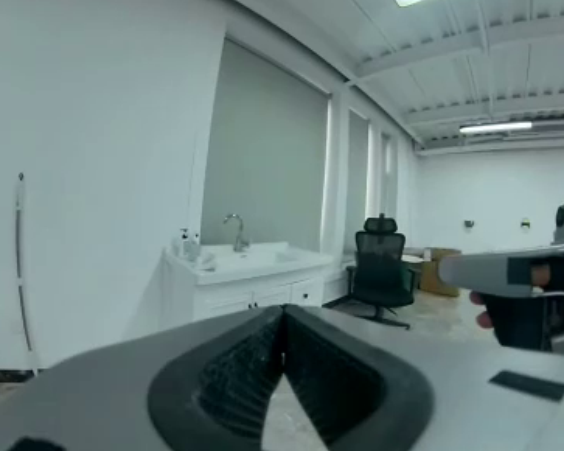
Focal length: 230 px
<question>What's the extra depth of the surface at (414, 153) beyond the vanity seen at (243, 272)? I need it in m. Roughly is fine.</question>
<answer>3.3 metres</answer>
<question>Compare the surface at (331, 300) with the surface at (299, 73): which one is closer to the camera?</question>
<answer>the surface at (299, 73)</answer>
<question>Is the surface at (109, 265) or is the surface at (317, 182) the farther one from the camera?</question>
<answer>the surface at (317, 182)</answer>
